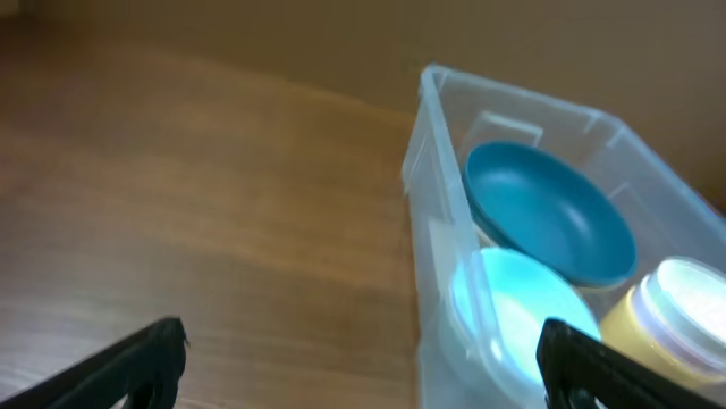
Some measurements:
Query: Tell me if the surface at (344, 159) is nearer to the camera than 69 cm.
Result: yes
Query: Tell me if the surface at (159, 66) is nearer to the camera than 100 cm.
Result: yes
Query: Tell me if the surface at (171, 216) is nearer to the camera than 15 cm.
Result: no
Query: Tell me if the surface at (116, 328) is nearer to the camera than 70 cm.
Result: yes
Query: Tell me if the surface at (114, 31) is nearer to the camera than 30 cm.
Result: no
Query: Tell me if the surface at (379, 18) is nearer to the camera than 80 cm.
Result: yes
